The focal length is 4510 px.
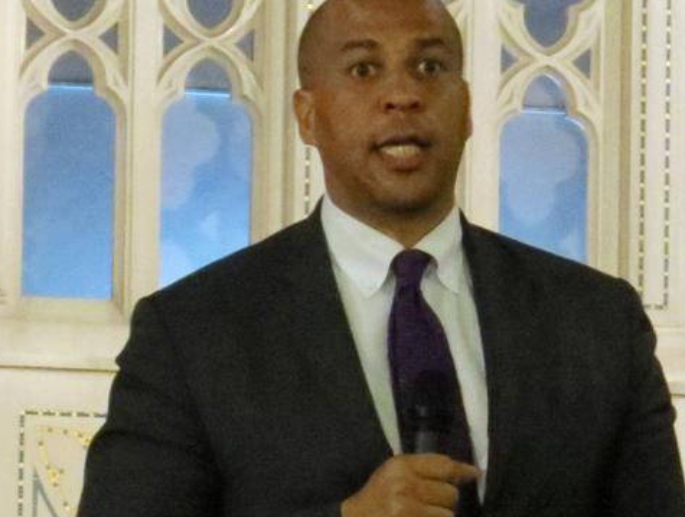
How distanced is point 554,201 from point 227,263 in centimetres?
910

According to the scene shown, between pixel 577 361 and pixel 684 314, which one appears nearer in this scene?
pixel 577 361

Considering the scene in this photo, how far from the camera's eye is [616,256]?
47.4ft

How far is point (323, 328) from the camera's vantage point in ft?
18.1

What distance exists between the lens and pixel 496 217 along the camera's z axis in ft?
46.8

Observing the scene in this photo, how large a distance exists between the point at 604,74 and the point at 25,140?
1.91 meters

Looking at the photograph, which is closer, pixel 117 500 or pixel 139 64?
pixel 117 500

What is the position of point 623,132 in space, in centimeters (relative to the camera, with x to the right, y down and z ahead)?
(91, -41, 1453)

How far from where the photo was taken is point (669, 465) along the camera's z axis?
5654mm

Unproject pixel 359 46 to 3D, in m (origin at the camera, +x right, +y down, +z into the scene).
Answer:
(0.02, -0.28, 5.89)

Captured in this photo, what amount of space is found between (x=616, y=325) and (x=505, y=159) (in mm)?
9107

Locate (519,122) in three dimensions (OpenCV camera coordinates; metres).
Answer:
(0.59, -0.45, 14.93)

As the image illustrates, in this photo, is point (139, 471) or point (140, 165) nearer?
point (139, 471)

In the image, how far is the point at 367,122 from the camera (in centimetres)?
575

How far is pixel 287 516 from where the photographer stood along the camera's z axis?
5139mm

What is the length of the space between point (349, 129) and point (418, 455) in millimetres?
1023

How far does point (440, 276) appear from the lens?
5.77 m

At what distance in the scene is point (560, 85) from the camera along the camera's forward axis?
14.7m

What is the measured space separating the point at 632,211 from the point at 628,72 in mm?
477

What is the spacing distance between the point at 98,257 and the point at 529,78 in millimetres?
1513

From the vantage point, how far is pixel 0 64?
13745 mm
